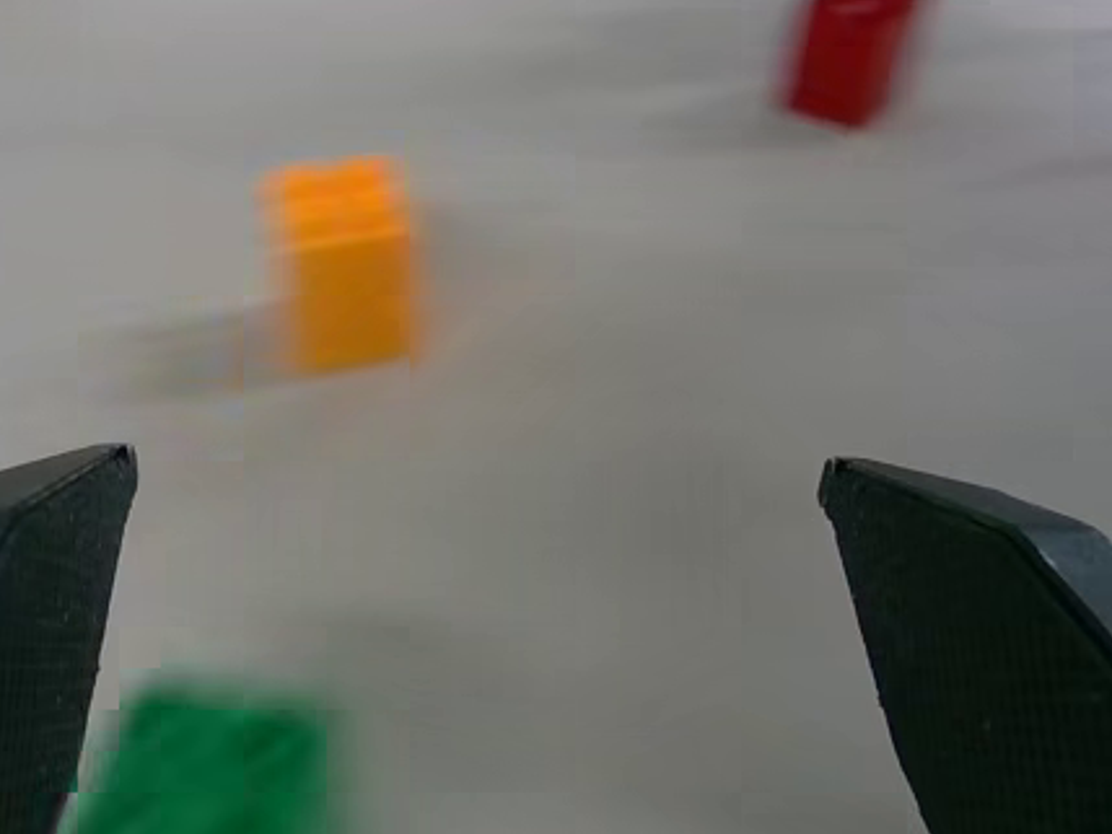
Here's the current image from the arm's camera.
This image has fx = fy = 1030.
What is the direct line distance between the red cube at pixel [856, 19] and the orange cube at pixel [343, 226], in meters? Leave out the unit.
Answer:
0.205
